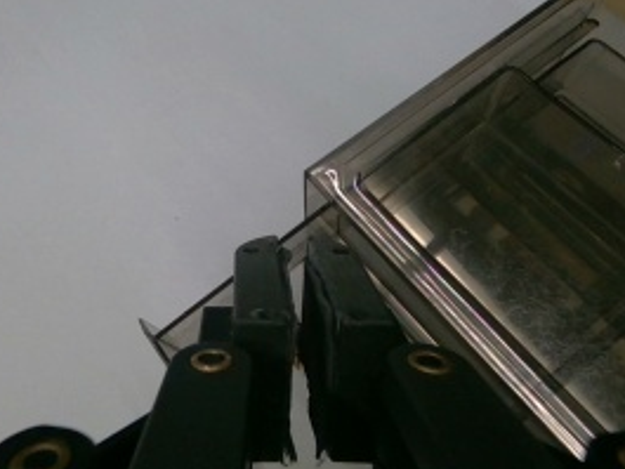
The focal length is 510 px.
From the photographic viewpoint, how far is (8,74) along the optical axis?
0.289 meters

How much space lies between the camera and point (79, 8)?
0.307 meters

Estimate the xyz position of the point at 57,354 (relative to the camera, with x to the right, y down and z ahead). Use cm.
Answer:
(-12.1, 5.7, 22.7)

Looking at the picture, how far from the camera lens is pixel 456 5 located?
294mm

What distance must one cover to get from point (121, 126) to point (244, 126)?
0.228 feet

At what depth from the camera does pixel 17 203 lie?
0.843 feet

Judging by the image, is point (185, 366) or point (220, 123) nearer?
point (185, 366)

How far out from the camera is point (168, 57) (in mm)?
290

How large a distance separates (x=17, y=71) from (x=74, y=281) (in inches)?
5.76

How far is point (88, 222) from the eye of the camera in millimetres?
252

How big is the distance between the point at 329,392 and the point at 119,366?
0.580 feet

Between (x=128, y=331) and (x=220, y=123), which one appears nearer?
(x=128, y=331)

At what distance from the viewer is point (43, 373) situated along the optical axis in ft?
0.735

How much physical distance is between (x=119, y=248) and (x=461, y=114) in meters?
0.170

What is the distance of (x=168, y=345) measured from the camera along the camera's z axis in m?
0.120

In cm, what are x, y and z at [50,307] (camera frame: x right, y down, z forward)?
(-12.9, 3.6, 23.6)

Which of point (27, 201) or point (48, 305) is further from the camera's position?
point (27, 201)
